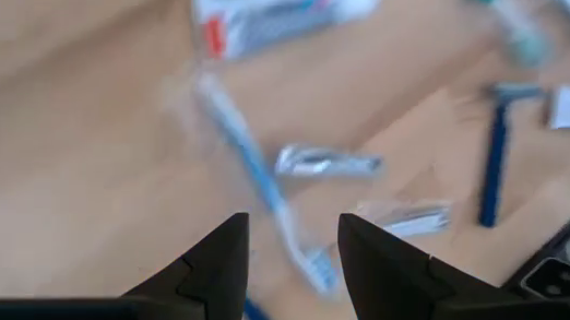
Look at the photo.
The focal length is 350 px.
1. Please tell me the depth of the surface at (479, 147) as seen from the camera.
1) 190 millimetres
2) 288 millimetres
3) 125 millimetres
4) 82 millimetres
2
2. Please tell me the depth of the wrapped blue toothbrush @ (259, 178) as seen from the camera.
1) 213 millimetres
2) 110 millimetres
1
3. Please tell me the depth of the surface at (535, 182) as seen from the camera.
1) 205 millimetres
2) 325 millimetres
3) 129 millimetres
2
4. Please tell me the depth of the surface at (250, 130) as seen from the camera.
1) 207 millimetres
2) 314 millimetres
1
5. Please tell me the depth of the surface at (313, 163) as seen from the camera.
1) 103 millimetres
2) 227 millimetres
2
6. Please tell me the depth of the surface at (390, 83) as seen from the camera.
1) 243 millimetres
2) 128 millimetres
1
